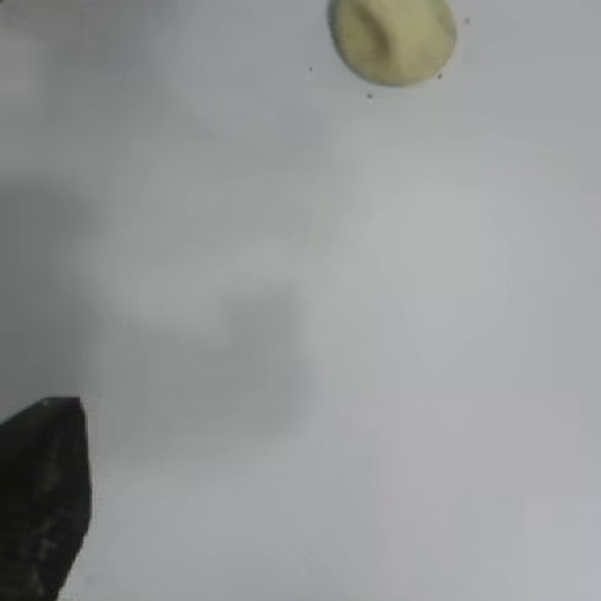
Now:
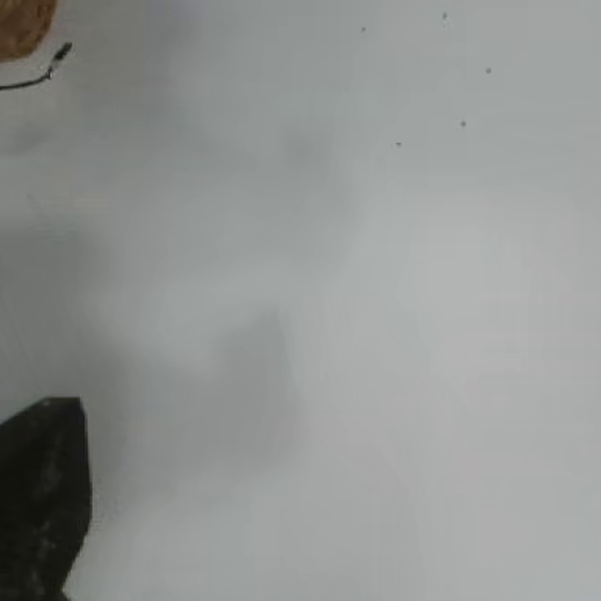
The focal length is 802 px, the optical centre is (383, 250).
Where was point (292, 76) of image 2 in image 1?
[258, 22]
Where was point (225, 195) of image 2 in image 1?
[185, 157]
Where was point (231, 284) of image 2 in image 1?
[194, 257]
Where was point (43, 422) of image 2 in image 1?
on the gripper
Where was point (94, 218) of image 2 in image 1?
[42, 184]
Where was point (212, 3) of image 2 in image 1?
out of view
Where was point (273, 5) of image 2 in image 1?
out of view
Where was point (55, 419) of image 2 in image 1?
on the gripper
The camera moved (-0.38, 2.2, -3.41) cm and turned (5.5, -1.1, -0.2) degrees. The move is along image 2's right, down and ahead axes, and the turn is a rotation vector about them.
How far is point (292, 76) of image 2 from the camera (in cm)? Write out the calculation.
In image 1: (258, 22)
Lens distortion: small
Corrected for the turn = (258, 22) rotated by (-5.5, 1.1, 0.2) degrees = (277, 103)
Disparity in y = 103 - 76 = 27 px
Pixels from centre = 103 - 250 = -147 px
Depth = (focal length * move down - pixels from centre * move ahead) / disparity = (802 * 2.2 - (-147) * (-3.41)) / 27 = (1764.4 - 501.27) / 27 = 1263.13 / 27 = 46.8 cm
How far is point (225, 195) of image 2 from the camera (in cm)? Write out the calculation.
In image 1: (185, 157)
Lens distortion: small
Corrected for the turn = (185, 157) rotated by (-5.5, 1.1, 0.2) degrees = (203, 234)
Disparity in y = 234 - 195 = 39 px
Pixels from centre = 234 - 250 = -16 px
Depth = (focal length * move down - pixels from centre * move ahead) / disparity = (802 * 2.2 - (-16) * (-3.41)) / 39 = (1764.4 - 54.56) / 39 = 1709.84 / 39 = 43.8 cm
